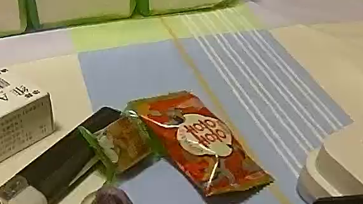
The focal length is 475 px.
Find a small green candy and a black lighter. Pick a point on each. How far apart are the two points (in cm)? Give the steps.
Small green candy: pixel (122, 145), depth ~ 21.6 cm
Black lighter: pixel (53, 177), depth ~ 21.1 cm
Offset across the image ~ 3.4 cm
Depth offset = 21.6 - 21.1 = 0.5 cm
Straight-line distance = sqrt(offset across the image**2 + depth offset**2) = sqrt(3.4**2 + 0.5**2) = 3.4 cm
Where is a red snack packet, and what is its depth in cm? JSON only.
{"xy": [205, 151], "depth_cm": 21.1}
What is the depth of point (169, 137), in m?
0.22
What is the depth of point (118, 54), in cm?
31.1
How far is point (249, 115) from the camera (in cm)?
26.1
